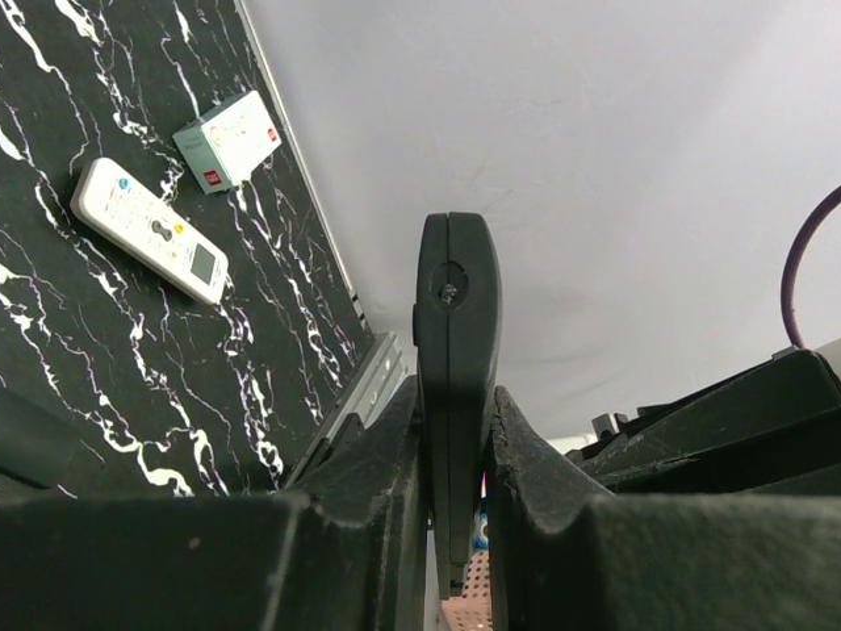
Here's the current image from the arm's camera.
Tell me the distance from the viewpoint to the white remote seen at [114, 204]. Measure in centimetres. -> 37.6
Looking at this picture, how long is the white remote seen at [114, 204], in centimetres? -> 13.2
